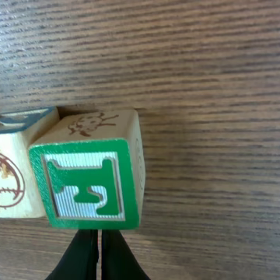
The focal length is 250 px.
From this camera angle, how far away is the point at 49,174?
6.9 cm

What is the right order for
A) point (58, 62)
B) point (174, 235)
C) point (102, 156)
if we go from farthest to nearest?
point (174, 235)
point (58, 62)
point (102, 156)

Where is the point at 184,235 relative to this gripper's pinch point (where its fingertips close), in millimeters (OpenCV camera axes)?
(34, 6, 18)

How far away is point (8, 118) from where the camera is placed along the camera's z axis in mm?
89

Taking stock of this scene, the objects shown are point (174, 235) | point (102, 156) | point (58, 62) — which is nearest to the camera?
point (102, 156)

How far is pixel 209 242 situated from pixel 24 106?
96 mm

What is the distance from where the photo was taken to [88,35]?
0.085 metres

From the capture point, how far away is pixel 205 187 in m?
0.103

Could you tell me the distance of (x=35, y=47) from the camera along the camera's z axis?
8.7 cm

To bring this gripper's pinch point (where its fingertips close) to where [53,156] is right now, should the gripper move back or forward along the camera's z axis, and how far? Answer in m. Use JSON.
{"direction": "back", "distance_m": 0.026}

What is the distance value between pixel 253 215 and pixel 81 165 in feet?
0.242

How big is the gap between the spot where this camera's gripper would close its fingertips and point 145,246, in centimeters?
3.2

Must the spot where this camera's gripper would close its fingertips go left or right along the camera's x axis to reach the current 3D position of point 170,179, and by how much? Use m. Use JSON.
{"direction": "right", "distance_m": 0.027}

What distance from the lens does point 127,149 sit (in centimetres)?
6.6

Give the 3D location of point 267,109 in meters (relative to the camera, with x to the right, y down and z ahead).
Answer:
(0.041, -0.010, 0.090)

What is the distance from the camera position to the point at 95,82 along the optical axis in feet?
0.297

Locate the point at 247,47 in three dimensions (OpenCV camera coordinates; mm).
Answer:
(33, -29, 84)

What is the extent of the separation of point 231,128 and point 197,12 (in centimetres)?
4.0

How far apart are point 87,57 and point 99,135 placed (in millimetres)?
34

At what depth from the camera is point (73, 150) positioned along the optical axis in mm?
66

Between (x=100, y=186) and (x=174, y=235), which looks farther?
(x=174, y=235)

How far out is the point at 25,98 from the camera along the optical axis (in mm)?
95

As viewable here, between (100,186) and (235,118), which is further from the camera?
(235,118)

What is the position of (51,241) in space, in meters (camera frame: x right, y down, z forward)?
(-0.044, 0.051, 0.121)

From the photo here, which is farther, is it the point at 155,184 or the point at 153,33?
the point at 155,184

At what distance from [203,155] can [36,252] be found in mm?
98

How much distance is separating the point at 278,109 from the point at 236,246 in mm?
58
